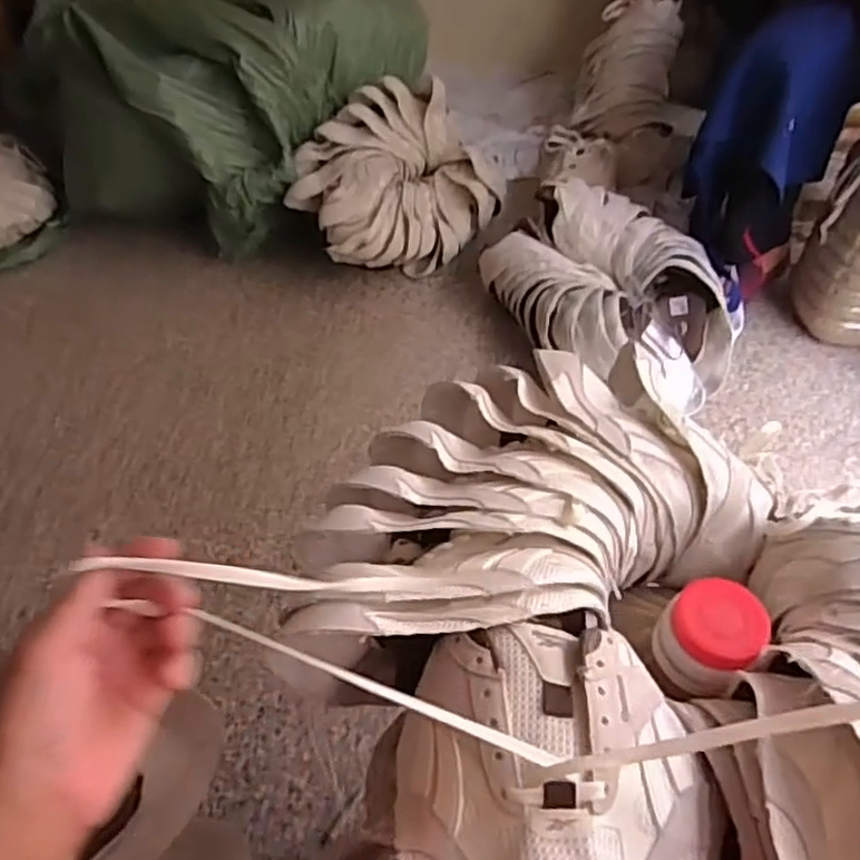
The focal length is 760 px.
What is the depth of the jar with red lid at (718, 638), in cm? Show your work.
Edges: (651, 638), (771, 638)
Actual size ≈ 7.7 cm
Apparent size = 771 - 651 = 120 px
Distance from the camera = focal length × actual size / apparent size = 760 × 7.7 / 120 = 48.8 cm
